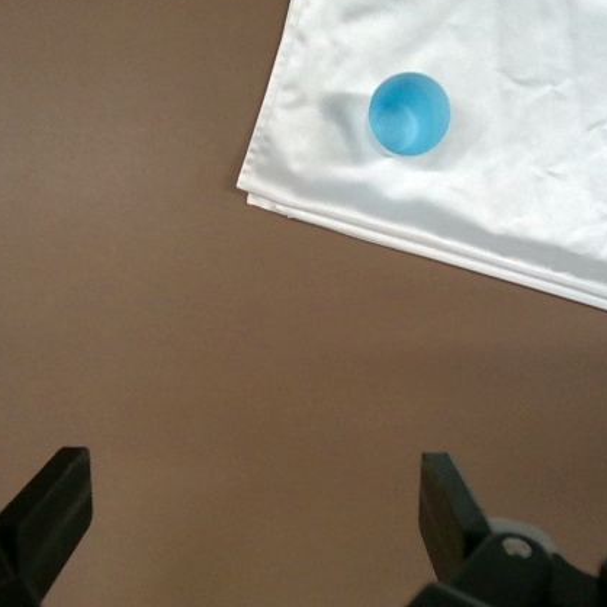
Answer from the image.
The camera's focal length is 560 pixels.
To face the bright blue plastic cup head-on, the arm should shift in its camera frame up.
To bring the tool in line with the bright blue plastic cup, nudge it right.
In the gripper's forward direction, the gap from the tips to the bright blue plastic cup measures 39.4 cm.
